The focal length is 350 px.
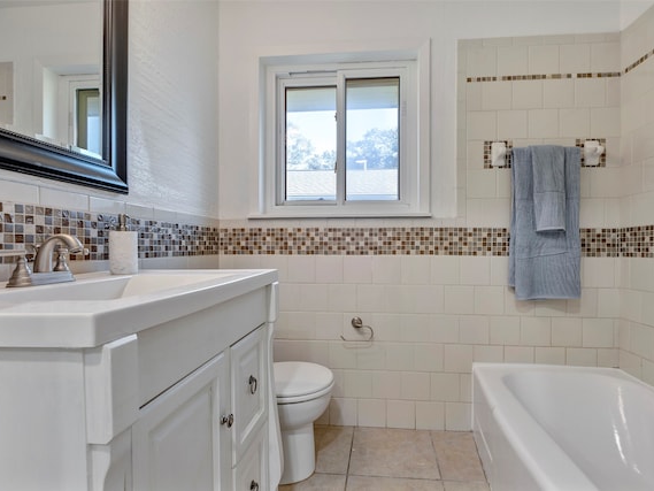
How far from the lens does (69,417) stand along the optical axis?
46 centimetres

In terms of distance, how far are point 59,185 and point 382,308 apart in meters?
1.46

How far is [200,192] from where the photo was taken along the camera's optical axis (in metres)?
1.82

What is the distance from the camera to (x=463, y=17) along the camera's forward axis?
1.81 m

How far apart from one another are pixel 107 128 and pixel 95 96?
10 centimetres

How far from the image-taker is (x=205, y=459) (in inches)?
31.0

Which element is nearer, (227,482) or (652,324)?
(227,482)

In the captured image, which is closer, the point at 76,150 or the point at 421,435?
the point at 76,150

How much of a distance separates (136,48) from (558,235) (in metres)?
2.03

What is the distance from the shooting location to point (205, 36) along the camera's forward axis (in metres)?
1.84

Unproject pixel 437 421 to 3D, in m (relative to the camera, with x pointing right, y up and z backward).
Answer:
(0.60, -0.95, -1.84)

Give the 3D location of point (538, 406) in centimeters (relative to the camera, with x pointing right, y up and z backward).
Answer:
(100, -76, -157)

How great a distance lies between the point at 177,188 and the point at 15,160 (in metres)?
0.74

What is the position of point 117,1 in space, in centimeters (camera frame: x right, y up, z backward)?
(-71, 83, -122)

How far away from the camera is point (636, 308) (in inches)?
62.2

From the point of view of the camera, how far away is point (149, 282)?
3.52 feet

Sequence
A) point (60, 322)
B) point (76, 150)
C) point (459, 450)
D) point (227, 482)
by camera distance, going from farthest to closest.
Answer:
1. point (459, 450)
2. point (76, 150)
3. point (227, 482)
4. point (60, 322)

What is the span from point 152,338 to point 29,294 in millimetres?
369

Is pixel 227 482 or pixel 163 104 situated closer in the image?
pixel 227 482

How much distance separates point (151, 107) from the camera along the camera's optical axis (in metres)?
1.41

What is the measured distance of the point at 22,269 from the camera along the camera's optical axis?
808mm

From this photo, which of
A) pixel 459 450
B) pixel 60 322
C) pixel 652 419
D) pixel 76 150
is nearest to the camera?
pixel 60 322

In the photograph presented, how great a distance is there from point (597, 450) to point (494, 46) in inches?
77.6
